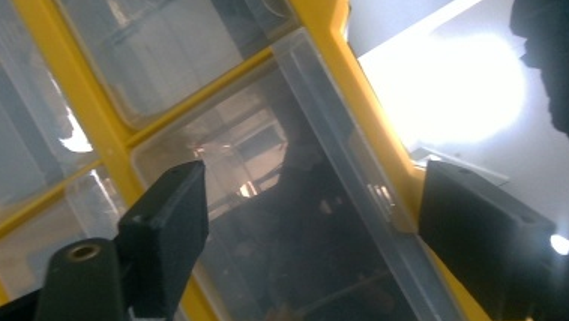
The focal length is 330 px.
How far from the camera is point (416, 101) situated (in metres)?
1.674

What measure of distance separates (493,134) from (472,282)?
6.147 feet

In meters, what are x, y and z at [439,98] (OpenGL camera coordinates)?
(0.780, 0.314, -1.652)

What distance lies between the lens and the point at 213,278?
0.127 meters

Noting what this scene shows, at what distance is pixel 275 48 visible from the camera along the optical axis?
0.347 feet

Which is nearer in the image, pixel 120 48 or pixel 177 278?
pixel 177 278

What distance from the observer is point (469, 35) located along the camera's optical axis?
5.139 ft

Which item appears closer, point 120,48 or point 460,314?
point 460,314

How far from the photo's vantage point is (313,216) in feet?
0.385

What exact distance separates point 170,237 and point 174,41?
8.6 cm

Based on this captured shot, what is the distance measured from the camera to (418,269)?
0.093 meters

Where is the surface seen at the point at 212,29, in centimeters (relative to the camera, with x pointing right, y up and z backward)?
(-2.7, 4.9, -12.3)

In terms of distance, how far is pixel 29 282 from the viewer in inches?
5.91

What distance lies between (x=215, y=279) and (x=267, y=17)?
9.9cm

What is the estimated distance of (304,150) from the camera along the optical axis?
116mm

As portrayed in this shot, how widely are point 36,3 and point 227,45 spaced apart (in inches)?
3.27
